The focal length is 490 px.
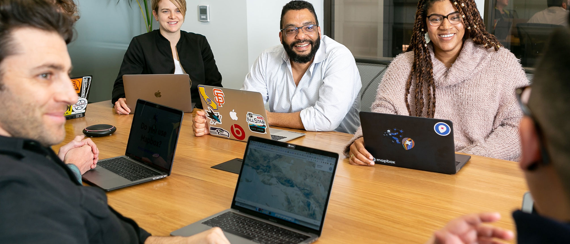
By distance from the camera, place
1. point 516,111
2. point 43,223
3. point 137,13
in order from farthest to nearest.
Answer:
1. point 137,13
2. point 516,111
3. point 43,223

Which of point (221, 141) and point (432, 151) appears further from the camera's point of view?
point (221, 141)

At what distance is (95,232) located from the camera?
914 mm

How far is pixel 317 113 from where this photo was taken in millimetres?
2334

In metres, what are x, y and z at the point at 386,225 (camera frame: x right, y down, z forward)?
(0.26, 0.27, 1.26)

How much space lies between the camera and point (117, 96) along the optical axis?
2.96m

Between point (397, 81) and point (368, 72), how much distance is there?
0.68 metres

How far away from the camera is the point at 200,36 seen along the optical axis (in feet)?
11.7

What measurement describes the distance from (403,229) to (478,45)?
1272 millimetres

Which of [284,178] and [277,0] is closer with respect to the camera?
[284,178]

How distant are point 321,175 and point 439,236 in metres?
0.43

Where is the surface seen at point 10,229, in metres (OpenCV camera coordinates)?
(-0.40, 0.16, 0.74)

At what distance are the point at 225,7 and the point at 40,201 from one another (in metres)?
3.23

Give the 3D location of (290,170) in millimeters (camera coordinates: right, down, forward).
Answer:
(14, 125, 1266)

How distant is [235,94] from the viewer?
206 cm

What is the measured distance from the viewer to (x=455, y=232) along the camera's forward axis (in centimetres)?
82

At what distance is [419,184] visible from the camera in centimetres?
154

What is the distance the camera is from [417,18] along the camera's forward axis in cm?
232

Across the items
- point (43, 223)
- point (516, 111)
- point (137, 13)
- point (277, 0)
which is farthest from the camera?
point (137, 13)

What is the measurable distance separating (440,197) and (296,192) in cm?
46

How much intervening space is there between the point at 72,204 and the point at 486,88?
5.84ft

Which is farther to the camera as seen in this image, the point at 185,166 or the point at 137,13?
the point at 137,13

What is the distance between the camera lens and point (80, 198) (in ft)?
2.95
